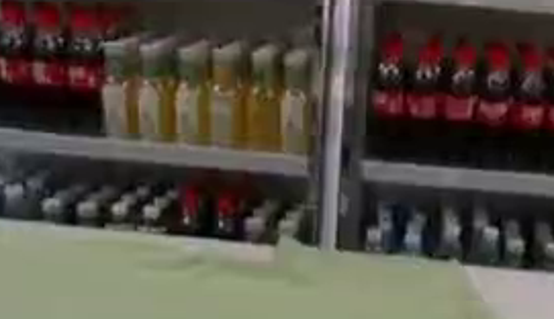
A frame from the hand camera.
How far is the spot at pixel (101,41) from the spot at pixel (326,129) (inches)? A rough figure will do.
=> 20 in.
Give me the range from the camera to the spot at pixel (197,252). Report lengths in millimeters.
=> 690 mm.
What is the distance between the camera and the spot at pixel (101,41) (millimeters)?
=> 1502 mm.
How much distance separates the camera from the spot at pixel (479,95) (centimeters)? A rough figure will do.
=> 134 cm.
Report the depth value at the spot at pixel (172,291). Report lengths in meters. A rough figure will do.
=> 0.60 m.
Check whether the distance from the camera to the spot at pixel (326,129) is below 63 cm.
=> No.
